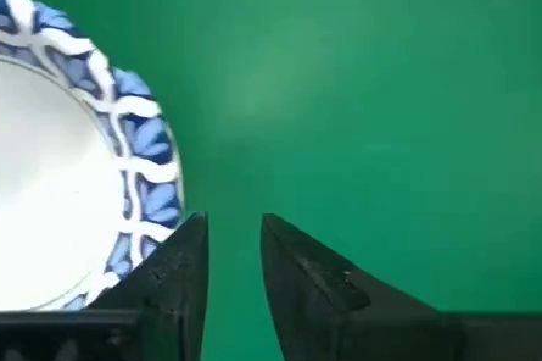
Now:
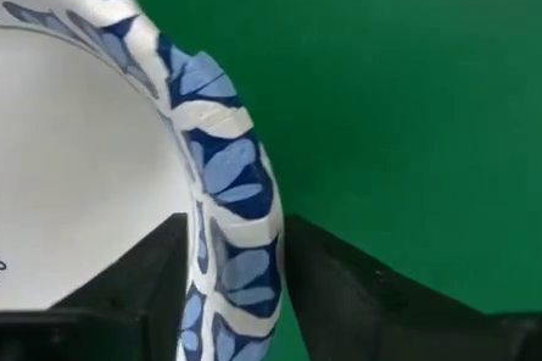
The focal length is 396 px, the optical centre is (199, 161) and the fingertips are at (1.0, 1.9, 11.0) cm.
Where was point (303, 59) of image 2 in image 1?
[178, 85]
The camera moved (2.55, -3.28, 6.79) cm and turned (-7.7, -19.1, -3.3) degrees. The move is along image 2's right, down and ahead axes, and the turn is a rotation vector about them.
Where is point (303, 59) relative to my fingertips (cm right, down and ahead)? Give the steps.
In image 1: (178, 85)
Lens distortion: small
With the camera's turn undone = (178, 85) rotated by (7.7, 19.1, 3.3) degrees = (321, 26)
Shift in y = 26 - 59 = -33 px
Pixels from centre = 26 - 161 = -135 px
Depth = (focal length × move down - pixels from centre × move ahead) / shift = (396 × (-3.28) - (-135) × 6.79) / (-33) = (-1298.88 - (-916.65)) / (-33) = -382.23 / (-33) = 11.6 cm
Right of the camera = (x - centre x) × depth / focal length = (303 - 199) × 11.6 / 396 = 3.0 cm
Down from the camera = (y - centre y) × depth / focal length = (59 - 161) × 11.6 / 396 = -3.0 cm
Offset = (right, down, depth) - fingertips = (3.0, -3.0, 11.6) - (1.0, 1.9, 11.0) = (2.0, -4.9, 0.6) cm
Between the fingers? no
